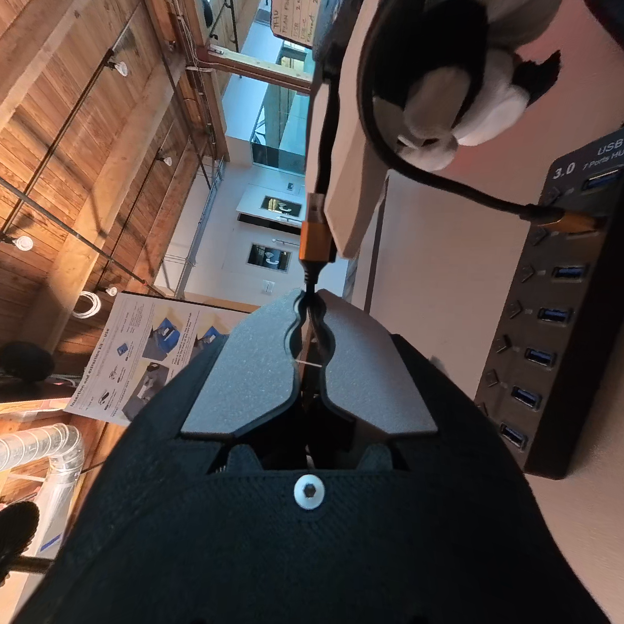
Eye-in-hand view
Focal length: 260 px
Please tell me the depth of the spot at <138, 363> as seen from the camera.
roughly 58.3 cm
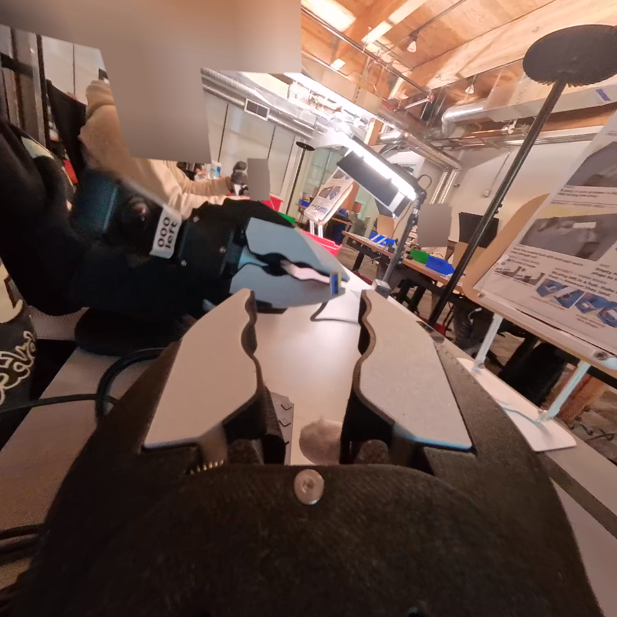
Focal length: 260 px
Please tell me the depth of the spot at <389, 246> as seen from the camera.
roughly 269.3 cm
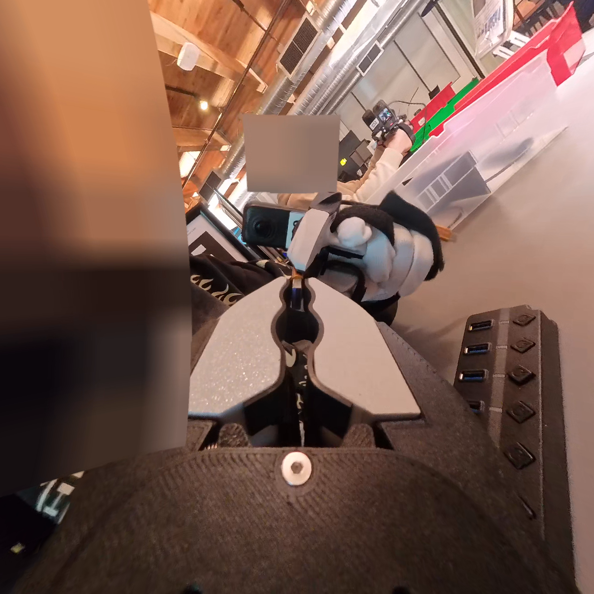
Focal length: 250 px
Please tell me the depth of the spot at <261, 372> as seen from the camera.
roughly 7.5 cm
